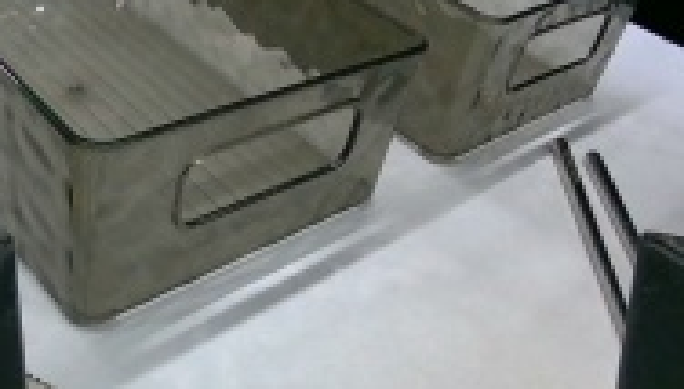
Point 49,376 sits 23.8 centimeters from the camera.
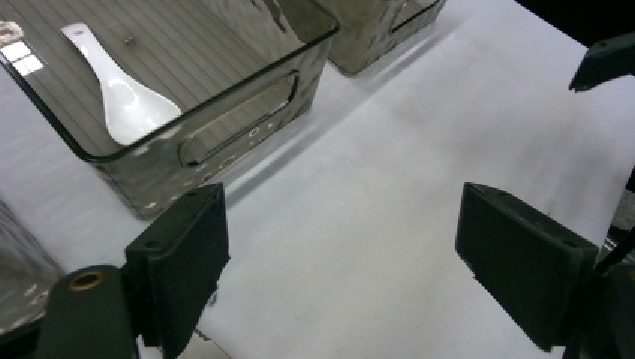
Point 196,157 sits 18.5 centimeters from the camera.
